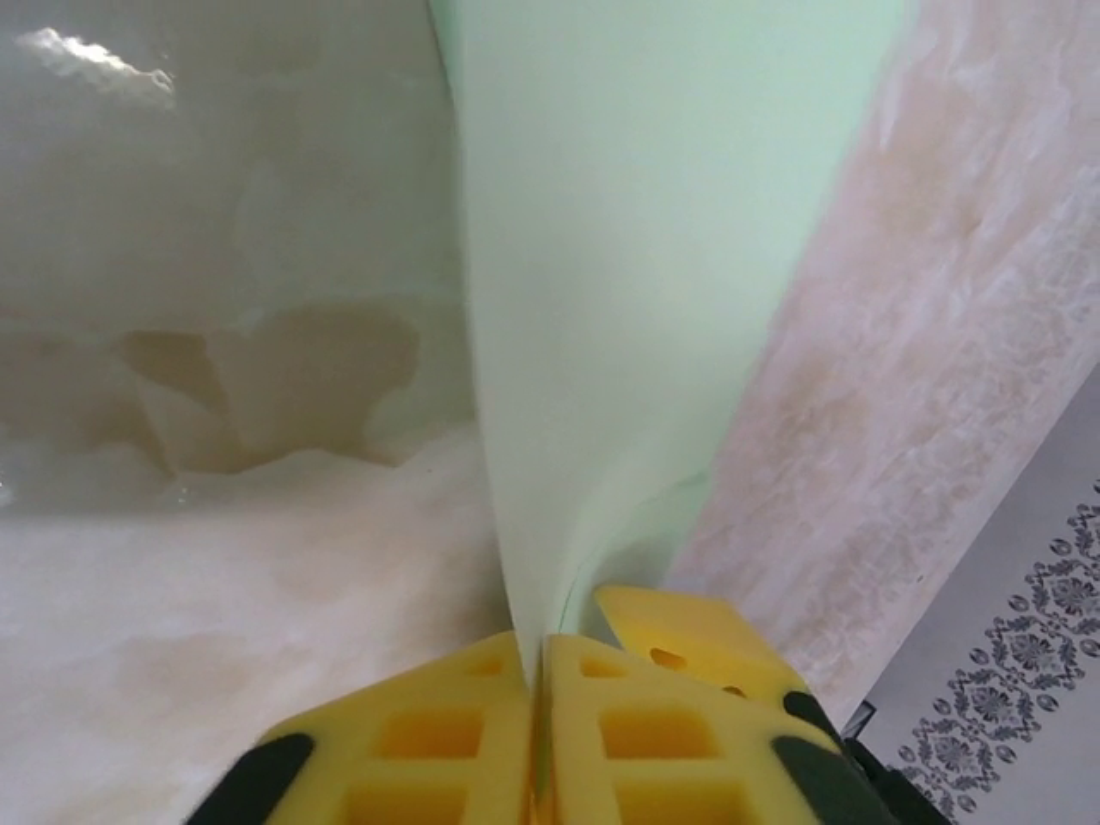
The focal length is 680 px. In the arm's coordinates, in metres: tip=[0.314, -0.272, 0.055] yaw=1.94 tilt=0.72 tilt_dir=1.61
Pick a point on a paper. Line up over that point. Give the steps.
Paper: at (655, 145)
Going straight down, the gripper lands at: (397, 504)
Gap right in the picture: about 0.057 m
Gap up in the picture: about 0.051 m
Picture right, in the arm's axes = (cos(yaw), sin(yaw)) = (cos(1.94), sin(1.94)) = (-0.361, 0.933)
Picture up, in the arm's axes = (-sin(yaw), cos(yaw)) = (-0.933, -0.361)
Move = gap right * picture right + gap up * picture up = 0.057 * (-0.361, 0.933) + 0.051 * (-0.933, -0.361) = (-0.068, 0.035) m
Target = tip + move = (0.314, -0.272) + (-0.068, 0.035) = (0.246, -0.237) m
Distance to move = sqrt((-0.068)^2 + 0.035^2) = 0.076 m
Lined up to begin with (within 0.02 m)? 0.076 >= 0.02, so no
